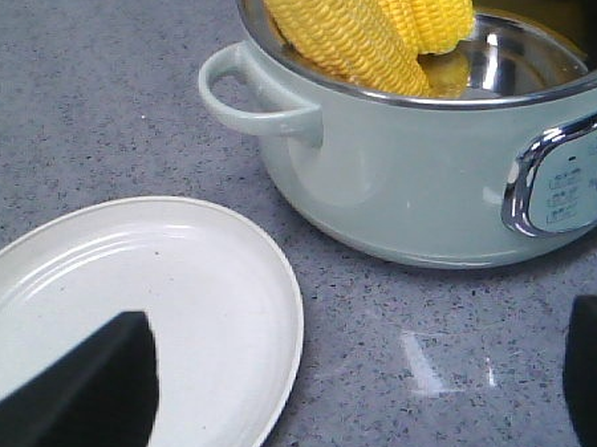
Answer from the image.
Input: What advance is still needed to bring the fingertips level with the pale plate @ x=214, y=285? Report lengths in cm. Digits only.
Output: 22.9
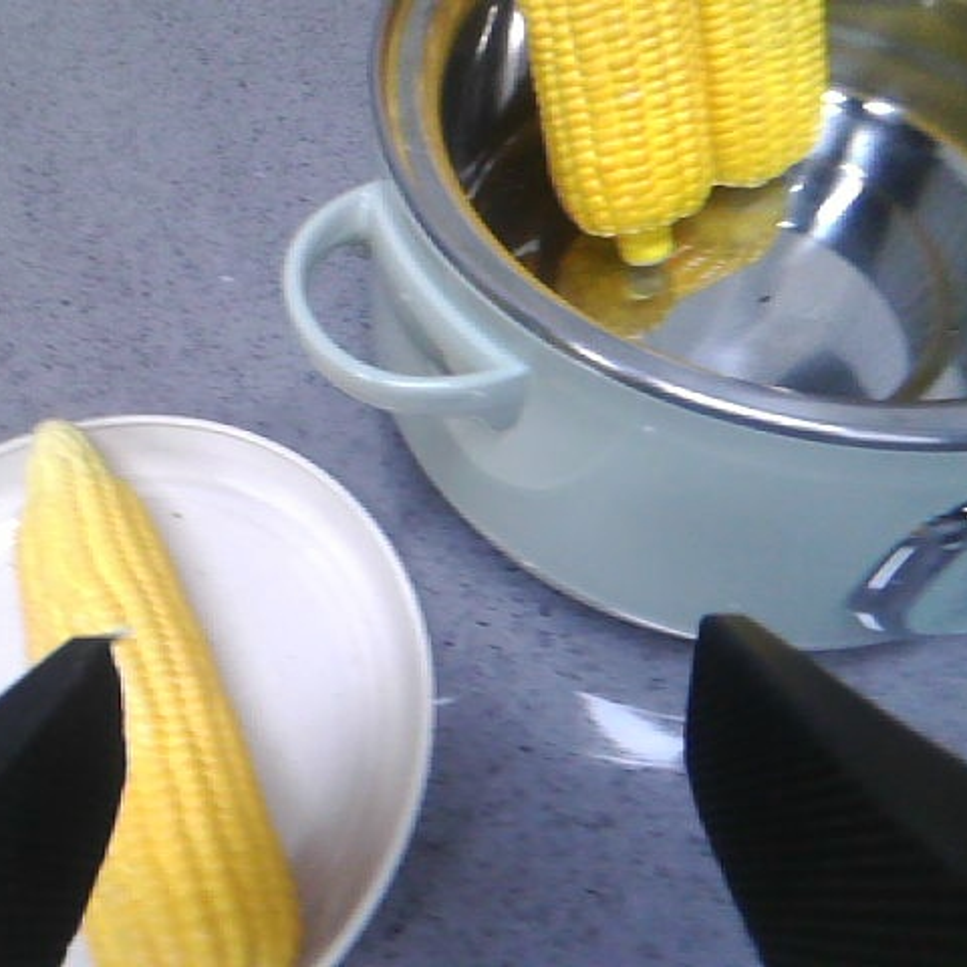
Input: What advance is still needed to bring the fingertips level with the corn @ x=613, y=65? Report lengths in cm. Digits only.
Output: 20.2
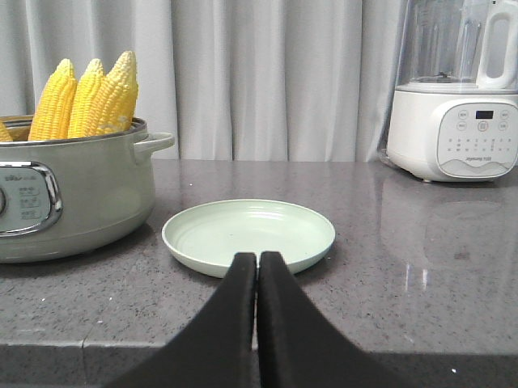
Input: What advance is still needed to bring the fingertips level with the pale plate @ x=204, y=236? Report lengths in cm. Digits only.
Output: 32.9
